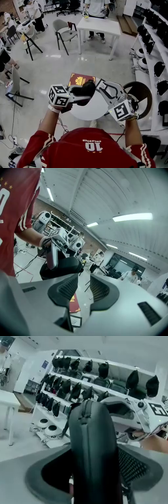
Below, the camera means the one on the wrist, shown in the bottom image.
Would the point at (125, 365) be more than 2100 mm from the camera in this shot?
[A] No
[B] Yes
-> [A] No
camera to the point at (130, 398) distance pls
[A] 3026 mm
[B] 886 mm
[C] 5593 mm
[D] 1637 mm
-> [B] 886 mm
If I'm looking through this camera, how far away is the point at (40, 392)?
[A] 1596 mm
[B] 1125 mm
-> [A] 1596 mm
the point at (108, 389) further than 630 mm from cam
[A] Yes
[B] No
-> [A] Yes
